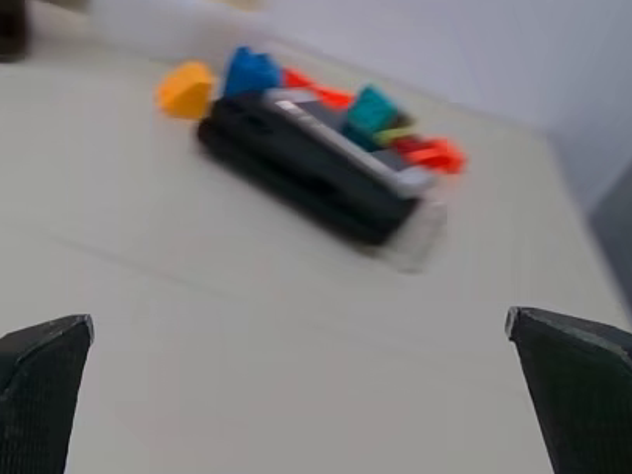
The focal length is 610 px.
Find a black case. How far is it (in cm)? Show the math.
Pixel: (246, 135)
Edge pixels: (211, 108), (393, 232)
Size in pixels = sqrt((393 - 211)^2 + (232 - 108)^2) = 220 px
Real size: about 14.8 cm
Distance = focal length * real size / size in pixels = 610 * 14.8 / 220 = 41.0 cm
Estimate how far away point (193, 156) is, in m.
0.419
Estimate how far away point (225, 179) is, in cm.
40.8
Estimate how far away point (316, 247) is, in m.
0.381
